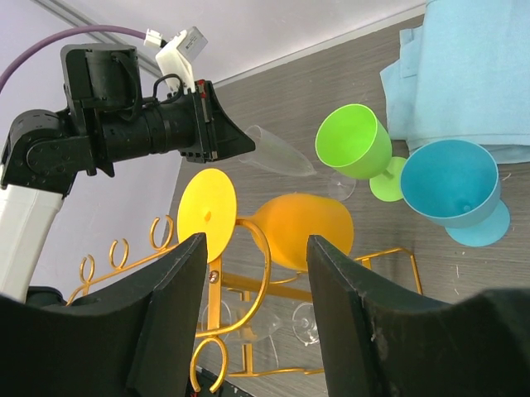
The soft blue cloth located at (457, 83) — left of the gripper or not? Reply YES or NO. NO
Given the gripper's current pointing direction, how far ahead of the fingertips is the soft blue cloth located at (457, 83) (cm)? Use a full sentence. Only counting the approach direction, the soft blue cloth located at (457, 83) is forward of the fingertip plane by 32 cm.
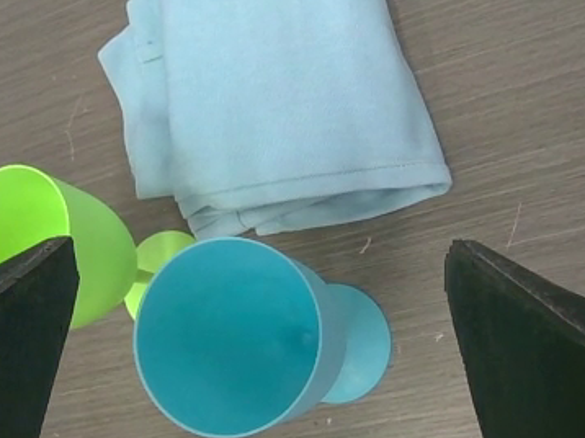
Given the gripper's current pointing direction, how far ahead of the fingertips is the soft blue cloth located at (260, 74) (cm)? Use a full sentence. Only counting the approach direction, the soft blue cloth is forward of the fingertip plane by 24 cm.
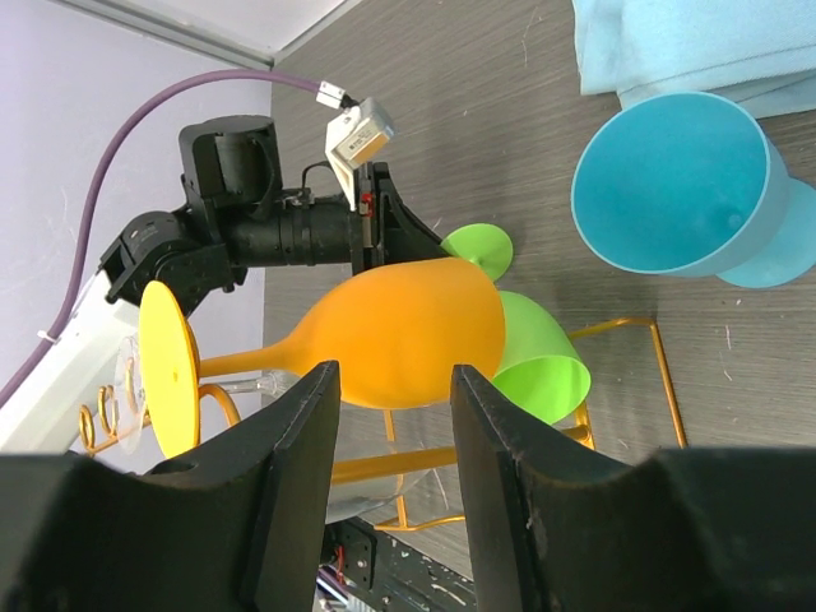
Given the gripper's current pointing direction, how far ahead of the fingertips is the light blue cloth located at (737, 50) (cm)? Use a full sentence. Only counting the approach direction, the light blue cloth is forward of the fingertip plane by 23 cm.
